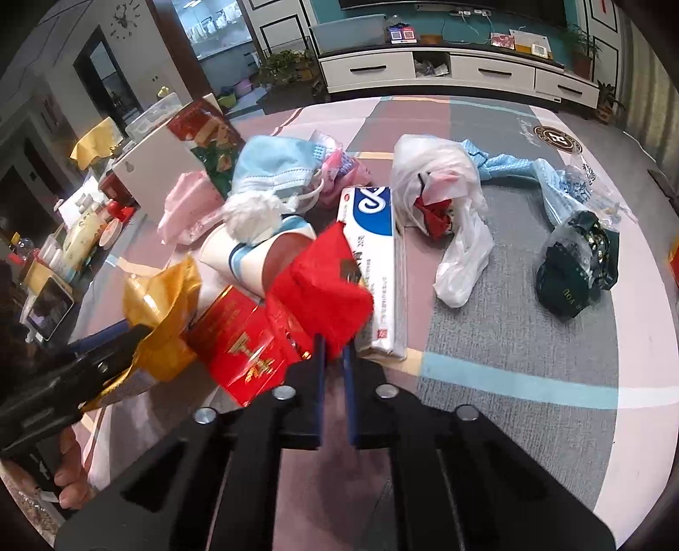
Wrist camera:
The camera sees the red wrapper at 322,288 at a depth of 11.6cm.
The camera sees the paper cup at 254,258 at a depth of 14.8cm.
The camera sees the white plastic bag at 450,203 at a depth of 15.3cm.
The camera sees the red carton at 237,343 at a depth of 14.9cm.
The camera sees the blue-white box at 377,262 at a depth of 15.6cm.
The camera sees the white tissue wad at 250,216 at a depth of 14.7cm.
